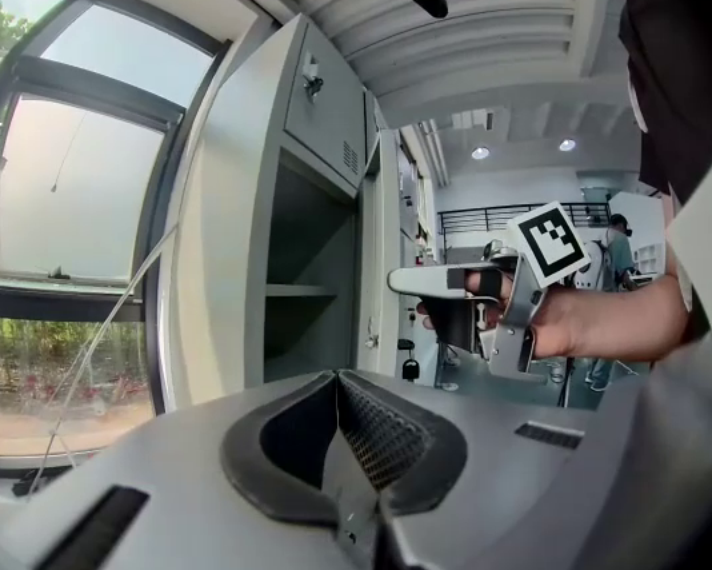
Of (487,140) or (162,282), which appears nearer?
(162,282)

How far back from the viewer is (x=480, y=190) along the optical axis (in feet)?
17.365

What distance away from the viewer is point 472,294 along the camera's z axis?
17.6 centimetres

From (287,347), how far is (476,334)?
0.532m

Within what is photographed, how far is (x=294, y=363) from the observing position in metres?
0.534

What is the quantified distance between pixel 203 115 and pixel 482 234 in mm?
6501

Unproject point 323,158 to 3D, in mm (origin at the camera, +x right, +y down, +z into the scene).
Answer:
(-59, -249, 348)

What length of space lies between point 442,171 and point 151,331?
699.1 cm

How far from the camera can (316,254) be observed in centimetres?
55.2

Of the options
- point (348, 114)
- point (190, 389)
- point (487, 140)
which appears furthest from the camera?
point (487, 140)

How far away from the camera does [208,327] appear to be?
0.274 m

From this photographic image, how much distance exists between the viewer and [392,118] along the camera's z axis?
146.1 cm

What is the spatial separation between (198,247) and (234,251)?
167mm

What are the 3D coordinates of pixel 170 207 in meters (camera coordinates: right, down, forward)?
(-0.690, -0.289, 0.535)

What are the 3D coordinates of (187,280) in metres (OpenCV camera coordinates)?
(-0.360, -0.005, 0.345)

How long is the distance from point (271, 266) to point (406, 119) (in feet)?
5.900

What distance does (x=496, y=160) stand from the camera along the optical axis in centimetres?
495.6

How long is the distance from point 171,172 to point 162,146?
0.168 m

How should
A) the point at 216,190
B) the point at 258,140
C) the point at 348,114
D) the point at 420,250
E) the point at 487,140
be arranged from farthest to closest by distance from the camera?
1. the point at 487,140
2. the point at 420,250
3. the point at 348,114
4. the point at 216,190
5. the point at 258,140

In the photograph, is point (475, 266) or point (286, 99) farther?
point (286, 99)

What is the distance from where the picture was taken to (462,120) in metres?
3.859

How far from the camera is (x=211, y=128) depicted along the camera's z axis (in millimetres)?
385

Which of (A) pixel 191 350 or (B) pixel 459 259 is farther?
(B) pixel 459 259
